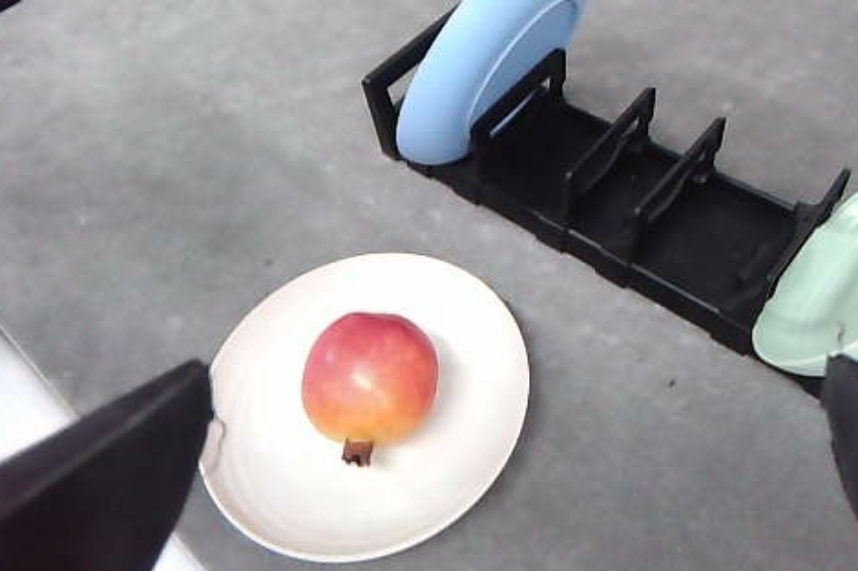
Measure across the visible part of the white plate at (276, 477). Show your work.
Actual size ~ 19.5 cm
Opposite edges: (349, 561), (384, 254)
Size in pixels = sqrt((384 - 349)**2 + (561 - 254)**2) = 309 px
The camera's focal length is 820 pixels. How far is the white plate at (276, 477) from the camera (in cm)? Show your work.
Depth = focal length * actual size / size in pixels = 820 * 19.5 / 309 = 51.7 cm
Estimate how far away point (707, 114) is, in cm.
65.8
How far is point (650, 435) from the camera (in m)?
0.490
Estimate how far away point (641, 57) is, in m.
0.710
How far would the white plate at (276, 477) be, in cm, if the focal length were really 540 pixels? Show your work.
Depth = focal length * actual size / size in pixels = 540 * 19.5 / 309 = 34.1 cm
